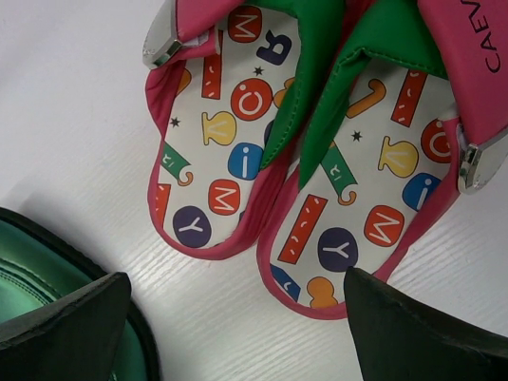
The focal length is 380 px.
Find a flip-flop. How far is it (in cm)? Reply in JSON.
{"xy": [402, 157], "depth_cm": 21.2}
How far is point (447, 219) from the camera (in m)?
0.243
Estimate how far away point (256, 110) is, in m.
0.224
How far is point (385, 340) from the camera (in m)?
0.105
